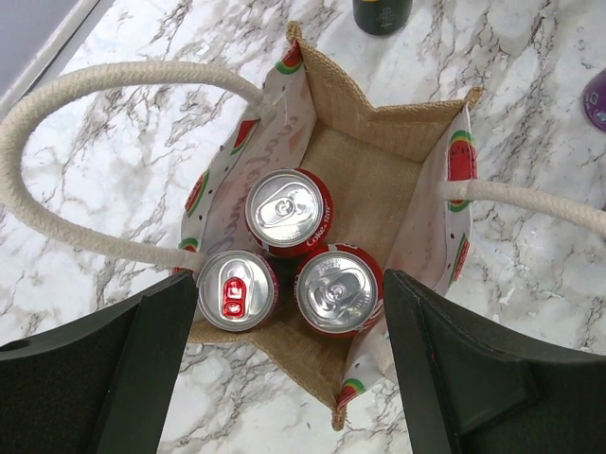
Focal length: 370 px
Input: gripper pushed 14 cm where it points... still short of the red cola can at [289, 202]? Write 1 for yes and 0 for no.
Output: 0
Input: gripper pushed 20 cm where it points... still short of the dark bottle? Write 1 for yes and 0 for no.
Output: 1
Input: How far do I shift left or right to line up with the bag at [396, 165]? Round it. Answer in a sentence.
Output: The off-center distance of the bag at [396, 165] from the gripper centerline is 10 cm to the right.
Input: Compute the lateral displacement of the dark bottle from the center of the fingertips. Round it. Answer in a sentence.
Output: Relative to the jaws, the side-to-side position of the dark bottle is 7 cm to the right.
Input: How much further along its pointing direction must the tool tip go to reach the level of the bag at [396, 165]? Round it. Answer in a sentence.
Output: Only counting the approach direction, the bag at [396, 165] is forward of the fingertip plane by 20 cm.
